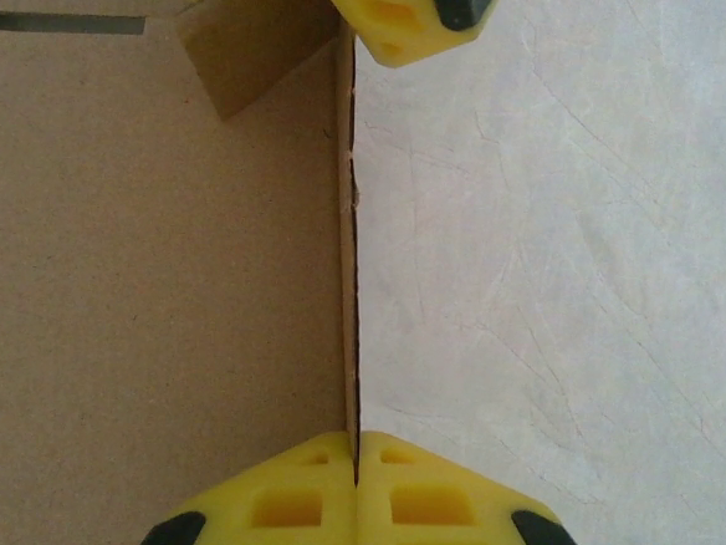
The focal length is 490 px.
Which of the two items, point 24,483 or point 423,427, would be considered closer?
point 24,483

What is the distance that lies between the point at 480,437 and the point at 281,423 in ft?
0.253

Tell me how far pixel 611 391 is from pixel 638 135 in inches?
4.40

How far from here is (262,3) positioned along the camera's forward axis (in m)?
0.104

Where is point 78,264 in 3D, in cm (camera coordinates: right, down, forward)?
(-7.8, -0.2, 13.1)

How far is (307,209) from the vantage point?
5.54 inches

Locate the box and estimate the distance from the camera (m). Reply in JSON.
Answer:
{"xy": [143, 286], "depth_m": 0.131}

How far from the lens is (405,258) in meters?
0.168

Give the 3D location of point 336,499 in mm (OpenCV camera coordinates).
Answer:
(-4, 32, 68)

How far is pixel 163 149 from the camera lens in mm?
135

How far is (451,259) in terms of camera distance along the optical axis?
17.4cm

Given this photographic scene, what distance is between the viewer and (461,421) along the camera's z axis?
169 mm

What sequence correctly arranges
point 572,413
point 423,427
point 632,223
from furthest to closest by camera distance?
point 632,223
point 572,413
point 423,427

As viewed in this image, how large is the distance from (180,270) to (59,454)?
2.26 inches

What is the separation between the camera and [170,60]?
0.138m

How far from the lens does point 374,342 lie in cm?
16.0

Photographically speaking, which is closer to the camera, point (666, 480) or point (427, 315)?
point (427, 315)

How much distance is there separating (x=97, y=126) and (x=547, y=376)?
173mm
